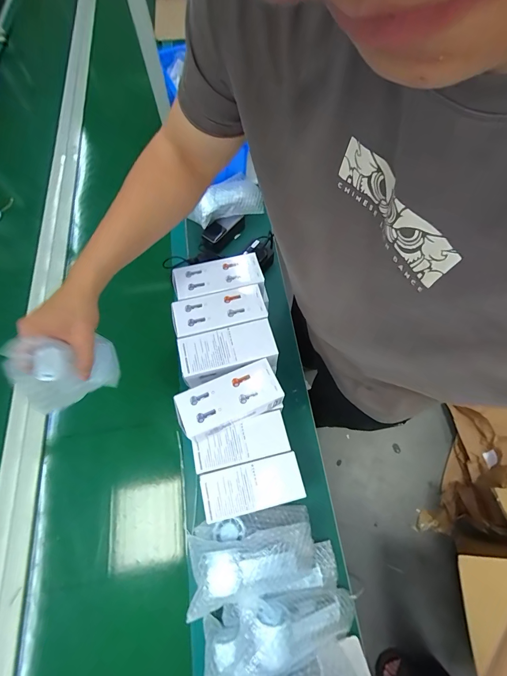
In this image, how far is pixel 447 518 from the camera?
1271 mm

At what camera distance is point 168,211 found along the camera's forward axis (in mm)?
455

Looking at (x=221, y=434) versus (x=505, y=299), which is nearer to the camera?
(x=505, y=299)

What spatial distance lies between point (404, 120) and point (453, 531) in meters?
1.652

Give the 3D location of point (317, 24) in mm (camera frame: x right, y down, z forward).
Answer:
(43, -210, 208)

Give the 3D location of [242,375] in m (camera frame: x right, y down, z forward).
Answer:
(-0.018, 0.062, 0.508)

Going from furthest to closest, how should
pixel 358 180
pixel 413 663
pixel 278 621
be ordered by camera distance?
pixel 413 663
pixel 278 621
pixel 358 180

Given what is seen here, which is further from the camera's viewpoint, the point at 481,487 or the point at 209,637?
the point at 481,487

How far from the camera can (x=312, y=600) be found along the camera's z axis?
1.714 ft

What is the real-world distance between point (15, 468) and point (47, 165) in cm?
166.8

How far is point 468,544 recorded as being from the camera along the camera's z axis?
4.191 feet

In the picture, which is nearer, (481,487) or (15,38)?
(481,487)

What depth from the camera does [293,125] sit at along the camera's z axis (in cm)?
27.3

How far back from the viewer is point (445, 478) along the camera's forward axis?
133.1 centimetres

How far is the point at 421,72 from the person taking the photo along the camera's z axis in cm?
9.0

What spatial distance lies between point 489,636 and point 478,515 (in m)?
0.483

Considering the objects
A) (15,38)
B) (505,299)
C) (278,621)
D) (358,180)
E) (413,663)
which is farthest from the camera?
(15,38)

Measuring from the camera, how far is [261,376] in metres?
0.506

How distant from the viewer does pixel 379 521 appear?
1.263 metres

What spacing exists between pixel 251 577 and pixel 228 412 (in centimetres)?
25.2

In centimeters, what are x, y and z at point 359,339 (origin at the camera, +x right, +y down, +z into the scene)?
(13.1, 0.2, 38.4)

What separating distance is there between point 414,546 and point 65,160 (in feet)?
6.584

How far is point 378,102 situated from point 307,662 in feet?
2.289
